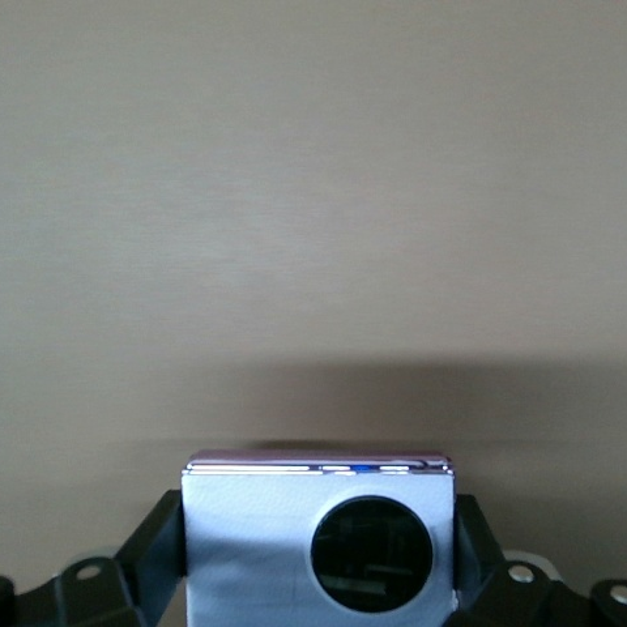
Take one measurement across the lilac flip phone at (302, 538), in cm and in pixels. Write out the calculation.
Actual size: about 7.2 cm
Edges: (186, 538), (452, 538)
Size in the image = 452 - 186 = 266 px
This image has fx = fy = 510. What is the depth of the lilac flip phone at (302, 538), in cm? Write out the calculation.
Distance from the camera = focal length * actual size / size in the image = 510 * 7.2 / 266 = 13.8 cm
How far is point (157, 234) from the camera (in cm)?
17.7
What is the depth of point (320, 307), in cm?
17.8
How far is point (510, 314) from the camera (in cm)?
17.7
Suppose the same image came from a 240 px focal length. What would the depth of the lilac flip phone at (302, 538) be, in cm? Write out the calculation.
Distance from the camera = focal length * actual size / size in the image = 240 * 7.2 / 266 = 6.5 cm
